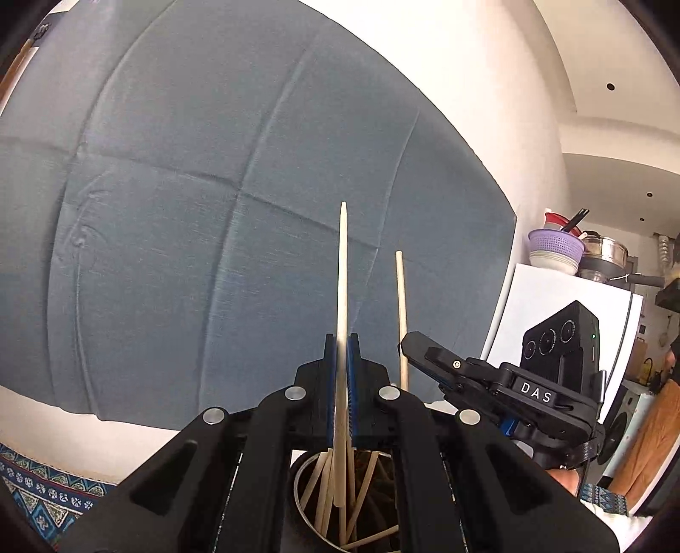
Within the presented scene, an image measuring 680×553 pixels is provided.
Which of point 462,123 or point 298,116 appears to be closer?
point 298,116

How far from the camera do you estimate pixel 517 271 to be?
758mm

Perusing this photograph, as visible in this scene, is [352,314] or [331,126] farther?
[352,314]

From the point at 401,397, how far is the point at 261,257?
23.4 centimetres

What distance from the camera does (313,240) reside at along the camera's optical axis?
0.309 meters

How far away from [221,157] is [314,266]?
168mm

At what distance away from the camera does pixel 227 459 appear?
0.057 metres

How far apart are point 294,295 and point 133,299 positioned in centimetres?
18.8

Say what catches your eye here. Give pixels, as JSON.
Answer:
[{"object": "metal cup", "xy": [303, 506]}, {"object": "loose chopsticks", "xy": [325, 485]}]

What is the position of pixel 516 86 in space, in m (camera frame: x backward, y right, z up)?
(-0.631, 0.689, 0.745)

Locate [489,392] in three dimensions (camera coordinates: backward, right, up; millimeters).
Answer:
(-129, 91, -69)

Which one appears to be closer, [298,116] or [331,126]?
[298,116]

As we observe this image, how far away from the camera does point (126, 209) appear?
18.3 centimetres

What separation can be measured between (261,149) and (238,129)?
35mm

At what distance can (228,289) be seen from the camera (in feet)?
0.859

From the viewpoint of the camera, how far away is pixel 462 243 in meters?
0.515

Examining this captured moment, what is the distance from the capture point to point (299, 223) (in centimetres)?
29.5

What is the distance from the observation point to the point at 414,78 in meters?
0.349
